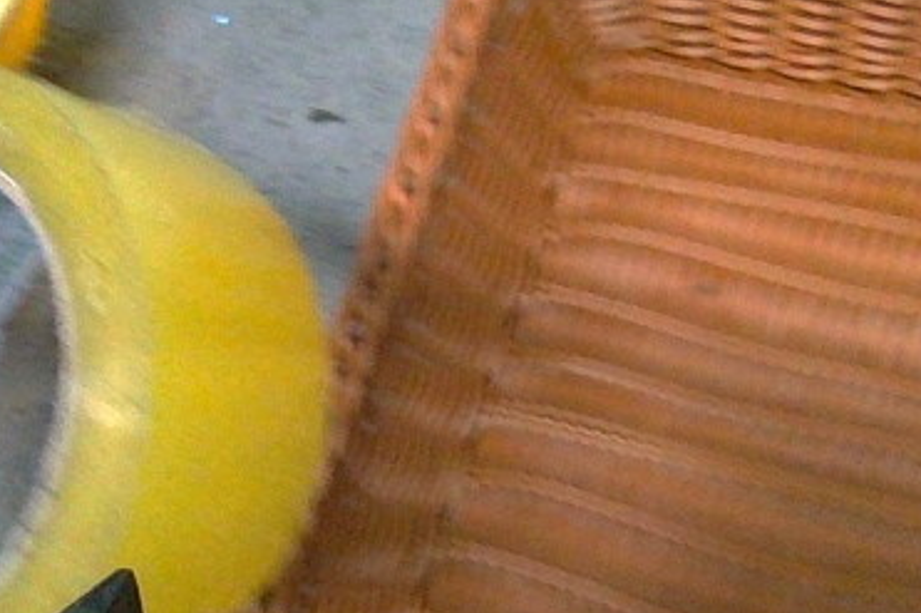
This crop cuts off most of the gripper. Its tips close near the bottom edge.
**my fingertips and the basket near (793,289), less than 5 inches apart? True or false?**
False

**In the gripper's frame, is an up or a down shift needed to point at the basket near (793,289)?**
Down

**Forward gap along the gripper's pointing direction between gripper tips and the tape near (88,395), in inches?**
2.4 inches

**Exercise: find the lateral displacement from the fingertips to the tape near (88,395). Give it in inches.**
Left: 2.6 inches

